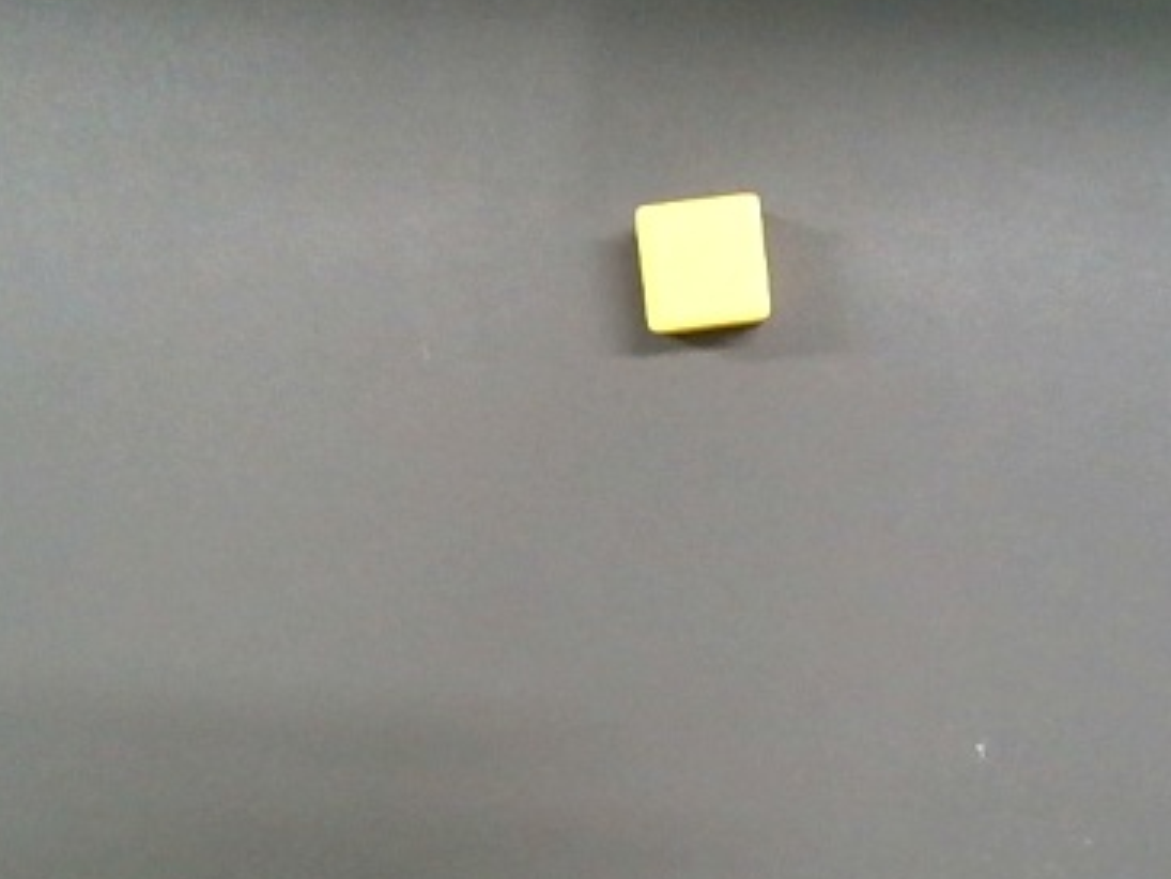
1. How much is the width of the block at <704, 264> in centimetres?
5.3 cm
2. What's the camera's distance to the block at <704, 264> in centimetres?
49.5 cm
